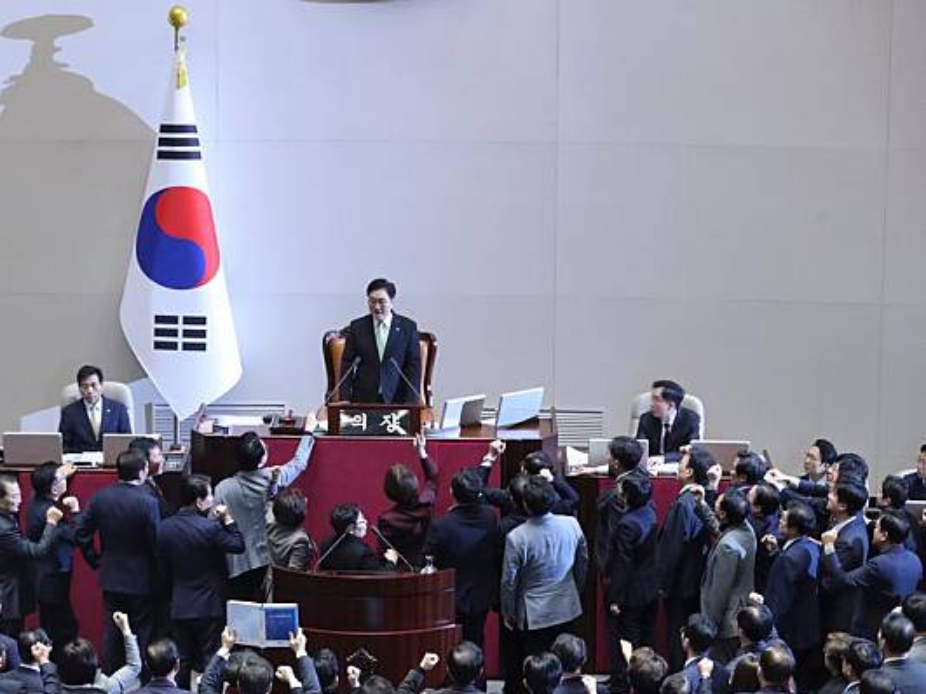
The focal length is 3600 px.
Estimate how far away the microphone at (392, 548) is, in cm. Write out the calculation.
Edge pixels: (369, 527), (415, 571)
Real size parallel to the image plane ≈ 32.6 cm
Size in the image = √((415 − 369)² + (571 − 527)²) = 64 px
Depth = focal length × real size ÷ size in the image = 3600 × 32.6 ÷ 64 = 1833.8 cm
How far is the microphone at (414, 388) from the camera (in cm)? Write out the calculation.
Edge pixels: (419, 360), (419, 405)
Real size parallel to the image plane ≈ 27.1 cm
Size in the image = 405 − 360 = 45 px
Depth = focal length × real size ÷ size in the image = 3600 × 27.1 ÷ 45 = 2168.0 cm
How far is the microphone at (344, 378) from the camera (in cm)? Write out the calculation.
Edge pixels: (358, 357), (331, 402)
Real size parallel to the image plane ≈ 31.6 cm
Size in the image = √((358 − 331)² + (402 − 357)²) = 52 px
Depth = focal length × real size ÷ size in the image = 3600 × 31.6 ÷ 52 = 2187.7 cm
